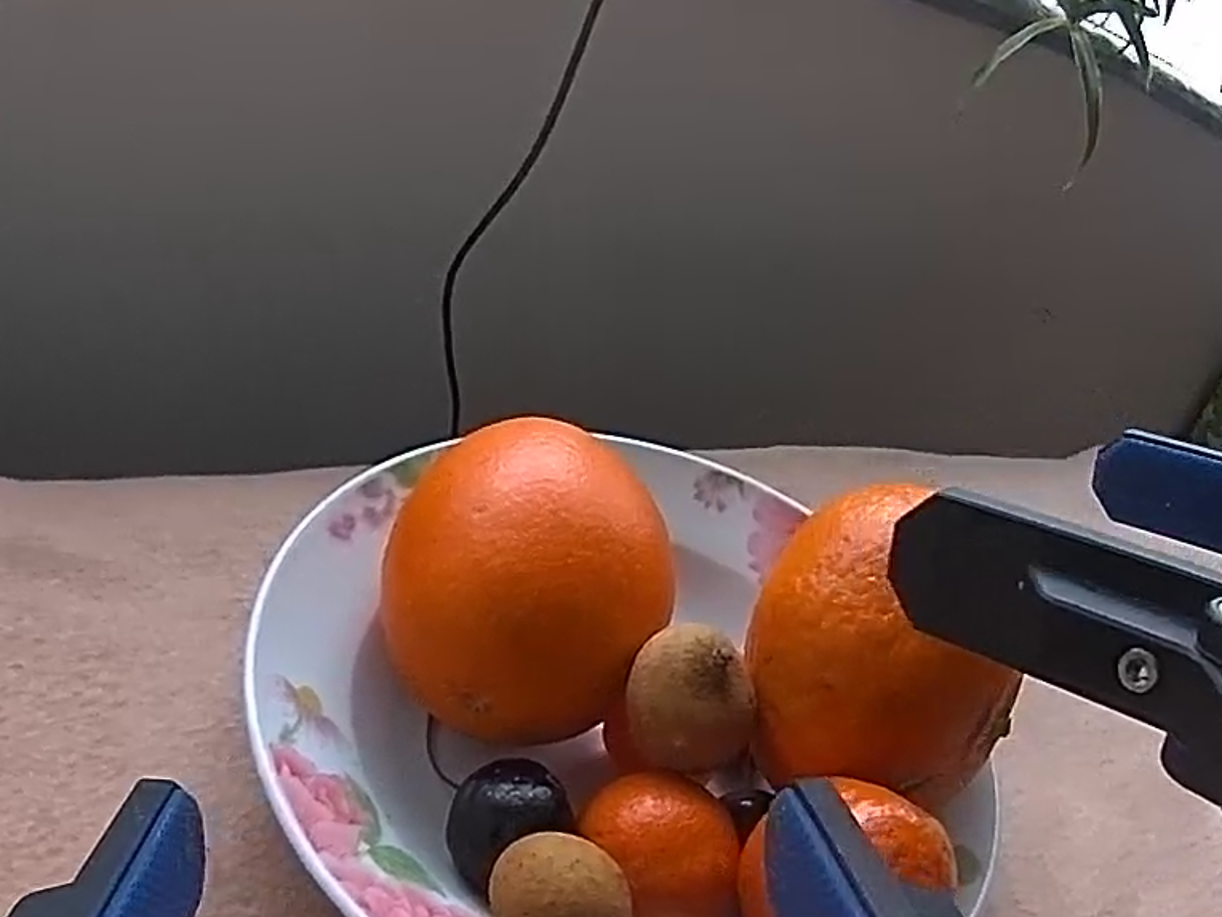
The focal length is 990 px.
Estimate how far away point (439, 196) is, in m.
0.389
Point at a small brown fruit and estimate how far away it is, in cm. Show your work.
Position in the image: (562, 892)
Endpoints: (491, 907), (630, 907)
Size in the image = 630 - 491 = 139 px
Real size ≈ 2.4 cm
Distance from the camera = focal length · real size / size in the image = 990 · 2.4 / 139 = 17.1 cm
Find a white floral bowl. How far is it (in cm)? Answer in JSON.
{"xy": [357, 791], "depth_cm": 19.3}
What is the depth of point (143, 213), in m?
0.354
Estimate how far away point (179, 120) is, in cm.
33.6
